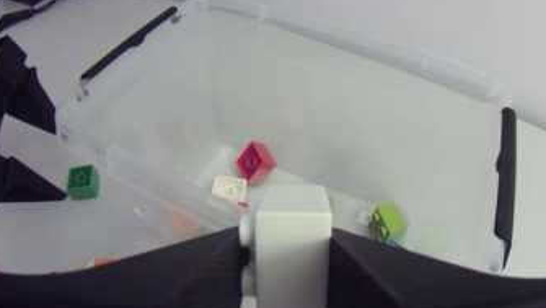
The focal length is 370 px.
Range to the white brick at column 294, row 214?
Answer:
3.6 in from the camera.
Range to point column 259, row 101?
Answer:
14.0 in from the camera.
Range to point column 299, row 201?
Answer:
4.0 in from the camera.
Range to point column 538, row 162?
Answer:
16.2 in from the camera.
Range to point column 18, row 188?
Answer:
9.8 in from the camera.
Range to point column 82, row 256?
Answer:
13.2 in from the camera.
